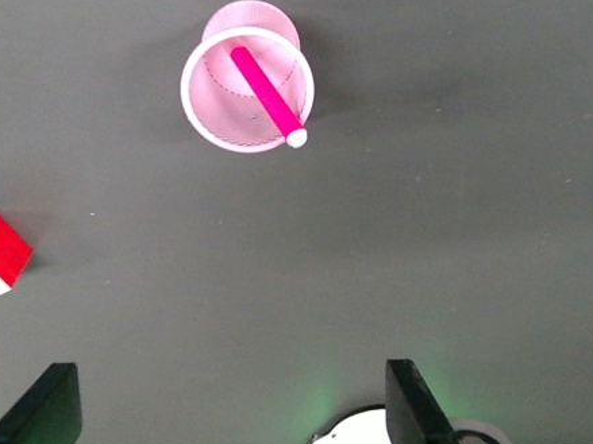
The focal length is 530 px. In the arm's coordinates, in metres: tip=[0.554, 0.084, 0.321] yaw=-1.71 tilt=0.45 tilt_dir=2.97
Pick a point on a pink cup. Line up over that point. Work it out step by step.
Pink cup: pixel (226, 111)
Where the gripper would land: (259, 74)
Gap right in the picture ~ -0.024 m
Gap up in the picture ~ -0.013 m
Picture right, in the arm's axes = (cos(yaw), sin(yaw)) = (cos(-1.71), sin(-1.71)) = (-0.139, -0.990)
Picture up, in the arm's axes = (-sin(yaw), cos(yaw)) = (0.990, -0.139)
Move = gap right * picture right + gap up * picture up = -0.024 * (-0.139, -0.990) + (-0.013) * (0.990, -0.139) = (-0.010, 0.026) m
Goal = tip + move = (0.554, 0.084) + (-0.010, 0.026) = (0.544, 0.110) m
Distance to move = sqrt((-0.010)**2 + 0.026**2) = 0.028 m
Already lined up (within 0.02 m)? 0.028 >= 0.02, so no
